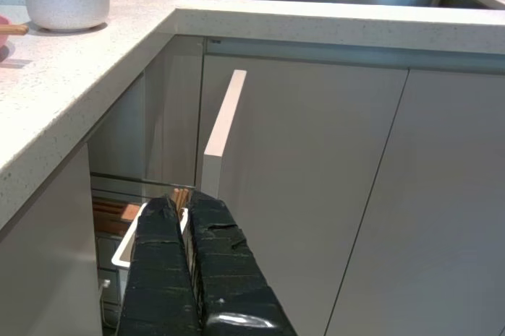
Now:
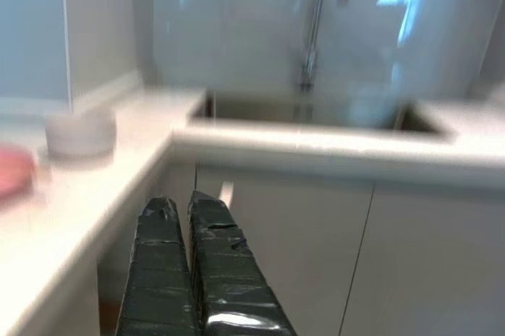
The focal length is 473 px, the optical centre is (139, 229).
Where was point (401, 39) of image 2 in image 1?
out of view
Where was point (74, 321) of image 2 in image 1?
[62, 211]
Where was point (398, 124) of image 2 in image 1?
[435, 2]
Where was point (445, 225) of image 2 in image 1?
[489, 112]
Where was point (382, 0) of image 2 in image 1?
out of view
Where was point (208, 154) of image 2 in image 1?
[217, 32]
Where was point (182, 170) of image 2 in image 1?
[187, 52]
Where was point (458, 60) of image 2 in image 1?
out of view
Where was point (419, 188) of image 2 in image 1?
[464, 68]
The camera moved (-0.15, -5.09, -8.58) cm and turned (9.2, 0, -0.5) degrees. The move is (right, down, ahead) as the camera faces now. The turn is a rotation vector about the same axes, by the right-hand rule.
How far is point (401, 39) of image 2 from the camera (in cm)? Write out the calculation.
In image 1: out of view, so can't triangulate
Depth by eye ≈ 122.1 cm
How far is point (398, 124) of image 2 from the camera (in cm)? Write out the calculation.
In image 1: (435, 2)
Lens distortion: small
Without the rotation = (435, 2) rotated by (-9.2, 0, 0.5) degrees = (419, 92)
Disparity in y = 92 - 124 = -32 px
Pixels from centre = 92 - 229 = -137 px
Depth = (focal length * move down - pixels from centre * move ahead) / disparity = (473 * (-5.09) - (-137) * (-8.58)) / (-32) = (-2407.57 - 1175.46) / (-32) = -3583.03 / (-32) = 112.0 cm
